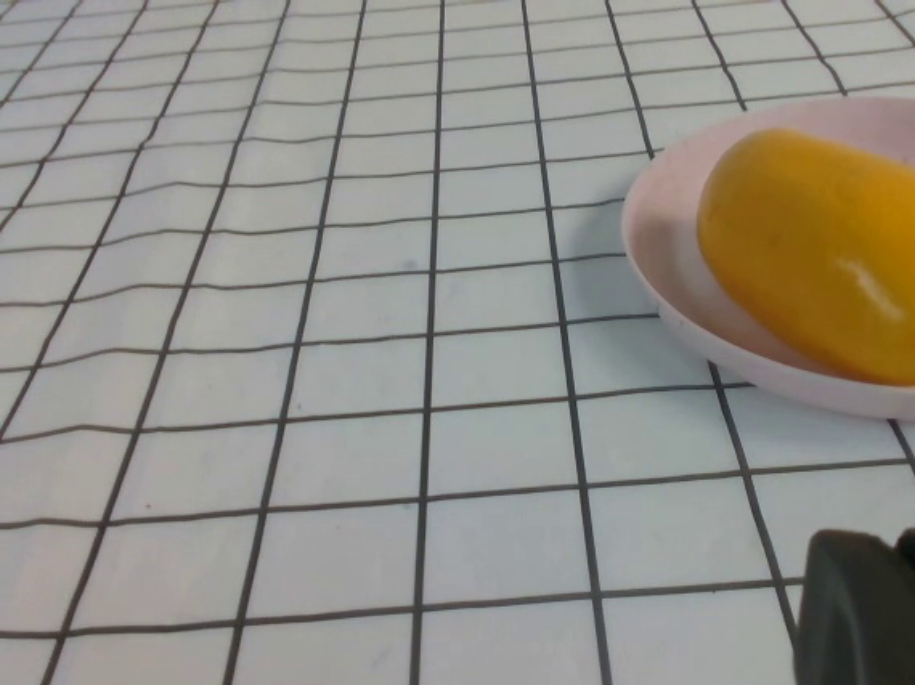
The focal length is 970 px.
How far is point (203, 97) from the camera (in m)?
0.532
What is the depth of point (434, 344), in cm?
35.0
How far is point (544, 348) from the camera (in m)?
0.341
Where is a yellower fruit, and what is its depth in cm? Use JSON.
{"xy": [851, 252], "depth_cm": 28.4}
